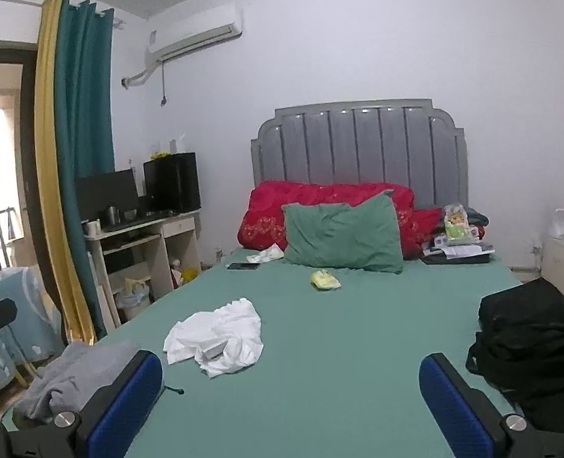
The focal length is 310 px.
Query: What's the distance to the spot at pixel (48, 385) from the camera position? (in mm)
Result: 397
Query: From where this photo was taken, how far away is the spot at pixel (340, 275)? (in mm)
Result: 1246
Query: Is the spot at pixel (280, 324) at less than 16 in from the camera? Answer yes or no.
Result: no
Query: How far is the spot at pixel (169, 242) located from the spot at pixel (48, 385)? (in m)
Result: 1.828
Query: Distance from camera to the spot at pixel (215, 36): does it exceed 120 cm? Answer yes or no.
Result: yes
